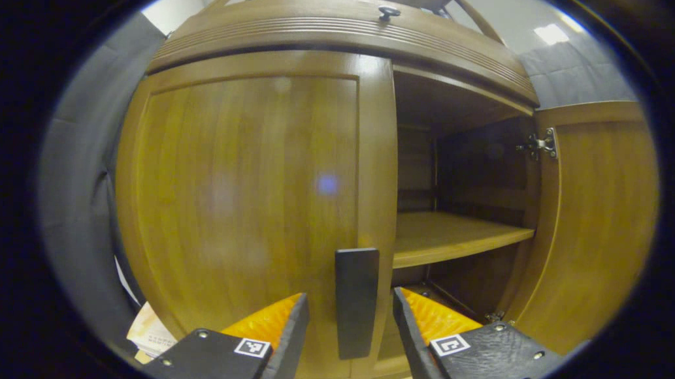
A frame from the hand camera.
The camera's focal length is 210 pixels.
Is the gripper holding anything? No, its jaws are open on either side of the black handle without gripping it.
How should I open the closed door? Grip its handle and pull gently.
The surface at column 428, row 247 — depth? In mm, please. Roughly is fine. roughly 236 mm
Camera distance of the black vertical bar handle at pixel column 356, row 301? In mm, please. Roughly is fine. roughly 156 mm
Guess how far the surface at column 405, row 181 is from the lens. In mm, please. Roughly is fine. roughly 576 mm
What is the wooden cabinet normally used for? It is used for storing things on shelves behind its doors.
